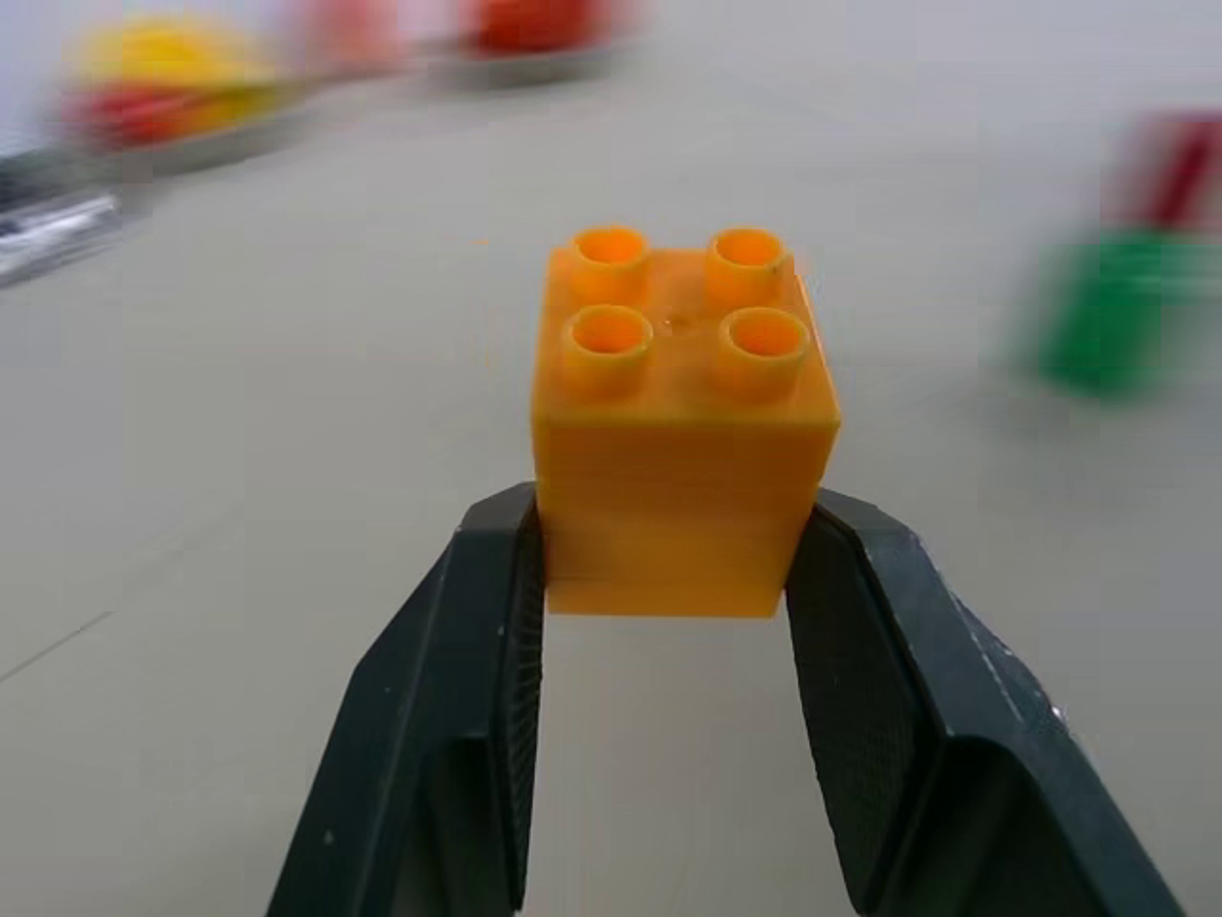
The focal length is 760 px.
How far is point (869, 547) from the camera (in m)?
0.08
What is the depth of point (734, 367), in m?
0.08
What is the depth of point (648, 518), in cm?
8.9
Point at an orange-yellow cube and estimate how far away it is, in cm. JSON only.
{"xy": [684, 415], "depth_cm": 7.9}
